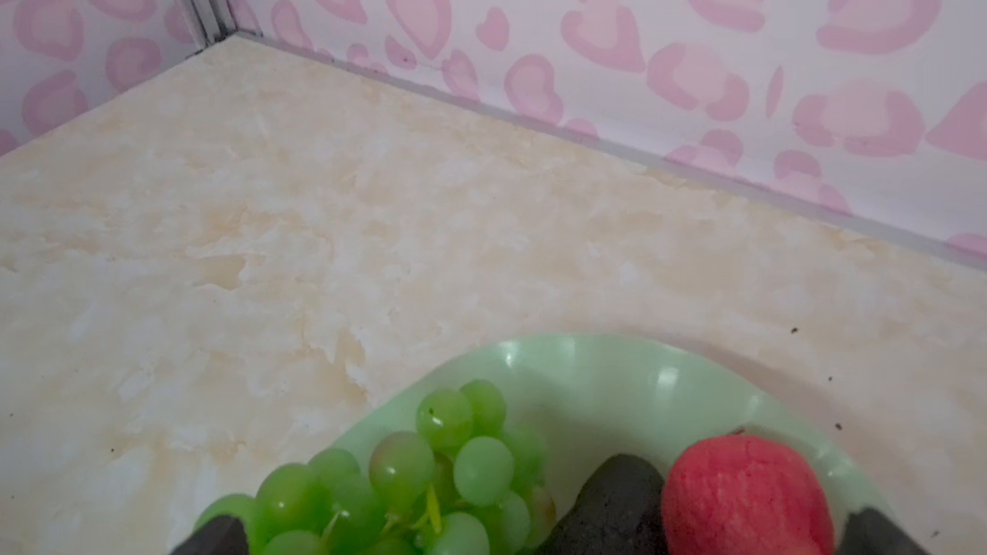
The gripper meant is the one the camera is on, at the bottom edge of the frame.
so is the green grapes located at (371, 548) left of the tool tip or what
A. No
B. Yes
B
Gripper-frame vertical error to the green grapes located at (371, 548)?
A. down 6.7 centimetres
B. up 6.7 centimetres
A
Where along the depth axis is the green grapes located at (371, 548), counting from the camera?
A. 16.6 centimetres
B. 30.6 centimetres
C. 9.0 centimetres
A
